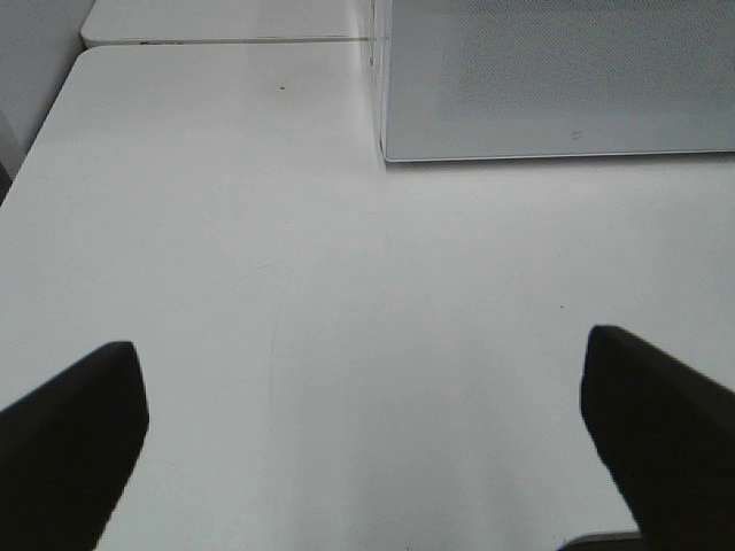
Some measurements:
[request] I'm aiming for the microwave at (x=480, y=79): left or right from here?
[reply] right
[request] How far does the arm still need to advance before the fingertips are even with the microwave? Roughly is fine. Write numbers in words.
[reply] forty centimetres
[request] Which way, up or down in its own camera frame, should the end effector shift to point directly at the microwave?
[reply] up
